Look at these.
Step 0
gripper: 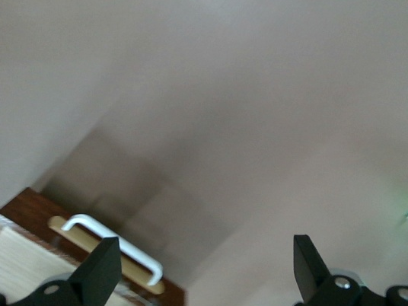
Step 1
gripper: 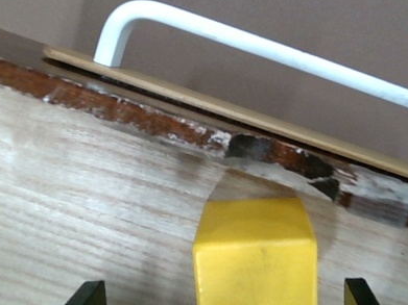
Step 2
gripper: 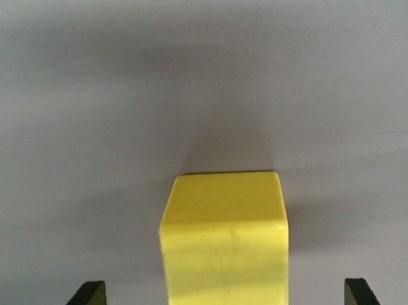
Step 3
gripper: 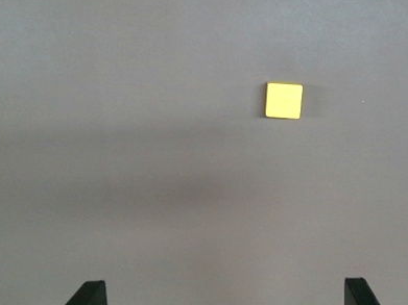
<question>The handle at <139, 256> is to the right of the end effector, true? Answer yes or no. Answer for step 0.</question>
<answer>No</answer>
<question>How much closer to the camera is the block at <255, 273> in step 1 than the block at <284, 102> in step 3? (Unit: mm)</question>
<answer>436 millimeters</answer>
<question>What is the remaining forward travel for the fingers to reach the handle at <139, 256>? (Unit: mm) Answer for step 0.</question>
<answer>272 millimeters</answer>
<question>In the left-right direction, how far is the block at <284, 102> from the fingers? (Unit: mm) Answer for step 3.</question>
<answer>Right by 61 millimeters</answer>
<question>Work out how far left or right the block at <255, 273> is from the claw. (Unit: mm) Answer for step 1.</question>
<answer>Right by 12 millimeters</answer>
